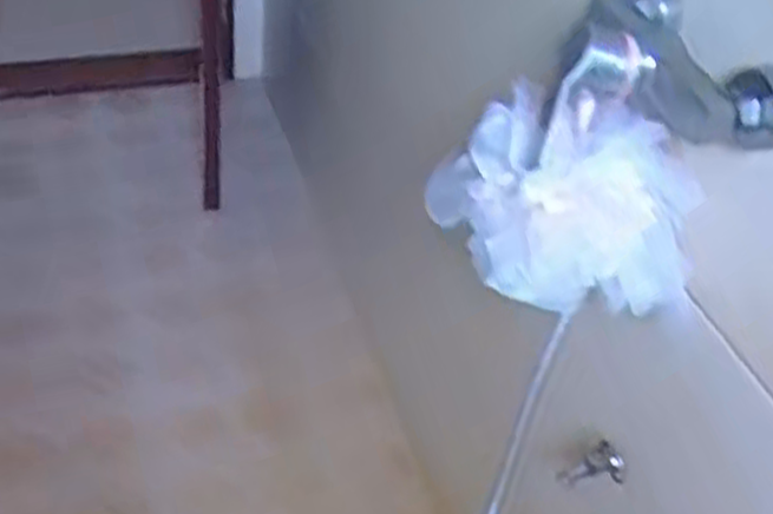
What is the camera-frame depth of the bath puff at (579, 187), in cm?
75.5
